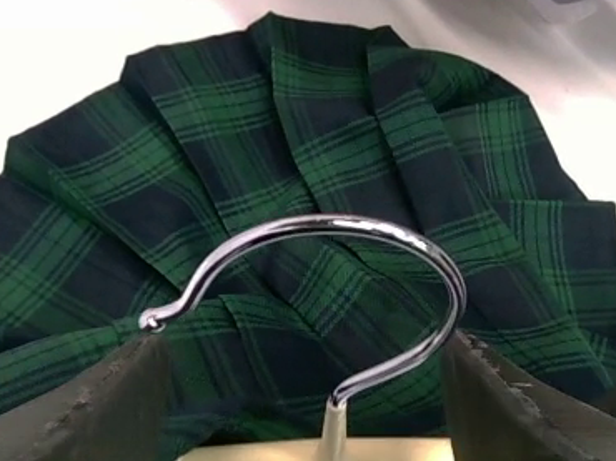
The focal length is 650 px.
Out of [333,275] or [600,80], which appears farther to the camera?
[600,80]

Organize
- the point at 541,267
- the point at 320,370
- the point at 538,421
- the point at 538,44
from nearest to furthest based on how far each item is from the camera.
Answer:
1. the point at 538,421
2. the point at 320,370
3. the point at 541,267
4. the point at 538,44

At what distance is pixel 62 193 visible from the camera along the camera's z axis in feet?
1.08

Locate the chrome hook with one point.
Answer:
[320,225]

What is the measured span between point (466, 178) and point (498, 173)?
0.07 metres

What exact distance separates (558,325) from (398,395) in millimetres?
91

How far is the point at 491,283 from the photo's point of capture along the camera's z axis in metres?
0.35

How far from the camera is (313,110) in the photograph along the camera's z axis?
0.39 metres

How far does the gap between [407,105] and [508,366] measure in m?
0.28

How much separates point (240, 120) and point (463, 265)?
0.15 m

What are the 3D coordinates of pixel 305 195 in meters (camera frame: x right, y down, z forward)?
(-0.001, -0.018, 0.365)

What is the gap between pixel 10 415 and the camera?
3.99 inches

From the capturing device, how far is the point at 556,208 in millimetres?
412

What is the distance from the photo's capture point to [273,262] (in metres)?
0.35

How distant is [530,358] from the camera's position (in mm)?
335

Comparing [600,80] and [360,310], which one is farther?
[600,80]

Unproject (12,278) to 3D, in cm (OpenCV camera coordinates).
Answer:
(-13.6, 2.2, 31.1)

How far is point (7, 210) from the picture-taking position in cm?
32.4
